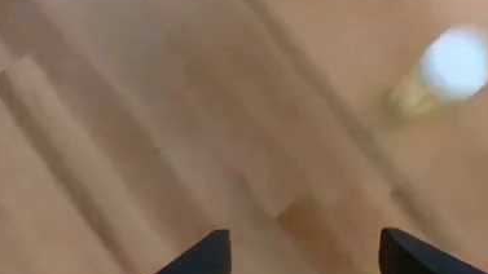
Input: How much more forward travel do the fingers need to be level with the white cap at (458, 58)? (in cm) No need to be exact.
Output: 7
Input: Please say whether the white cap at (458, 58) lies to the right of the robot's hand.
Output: Yes.
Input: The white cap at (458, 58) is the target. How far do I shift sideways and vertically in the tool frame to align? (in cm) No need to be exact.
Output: right: 6, up: 4
